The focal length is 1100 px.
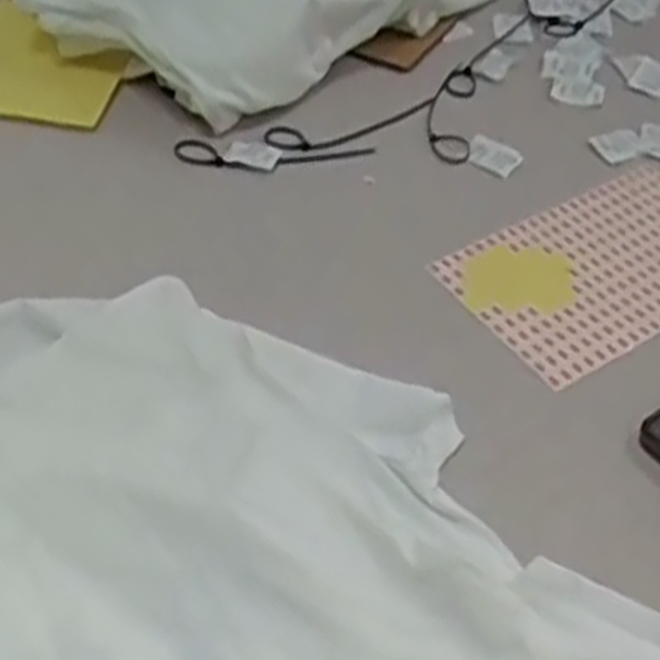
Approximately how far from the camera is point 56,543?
0.533m

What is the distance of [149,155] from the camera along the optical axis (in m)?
0.773

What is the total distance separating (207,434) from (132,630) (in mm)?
107

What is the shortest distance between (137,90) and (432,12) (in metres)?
0.245

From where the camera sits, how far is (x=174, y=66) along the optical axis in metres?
0.768

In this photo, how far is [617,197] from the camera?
752 mm

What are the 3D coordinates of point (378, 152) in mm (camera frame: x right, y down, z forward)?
(35, -125, 776)

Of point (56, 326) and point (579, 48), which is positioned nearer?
point (56, 326)

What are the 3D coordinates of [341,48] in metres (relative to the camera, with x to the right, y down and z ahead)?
(0.009, -0.211, 0.828)

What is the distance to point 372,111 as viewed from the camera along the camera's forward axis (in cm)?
81.4

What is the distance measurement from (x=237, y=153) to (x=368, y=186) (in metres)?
0.096

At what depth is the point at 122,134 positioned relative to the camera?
786 mm

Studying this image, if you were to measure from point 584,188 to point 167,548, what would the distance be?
1.330ft

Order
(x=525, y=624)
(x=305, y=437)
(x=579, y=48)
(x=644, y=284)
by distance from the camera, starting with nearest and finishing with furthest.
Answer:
(x=525, y=624) → (x=305, y=437) → (x=644, y=284) → (x=579, y=48)

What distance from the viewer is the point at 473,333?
654 millimetres

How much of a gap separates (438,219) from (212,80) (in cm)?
18.4

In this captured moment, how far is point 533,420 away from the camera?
0.600 meters

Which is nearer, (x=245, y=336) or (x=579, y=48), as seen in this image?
(x=245, y=336)

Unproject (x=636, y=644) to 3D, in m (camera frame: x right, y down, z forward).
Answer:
(0.141, 0.145, 0.495)

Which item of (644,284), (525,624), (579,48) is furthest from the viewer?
(579,48)

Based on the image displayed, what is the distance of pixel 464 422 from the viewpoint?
1.963ft

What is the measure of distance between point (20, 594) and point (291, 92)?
0.430 m

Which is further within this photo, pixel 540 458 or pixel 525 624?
pixel 540 458
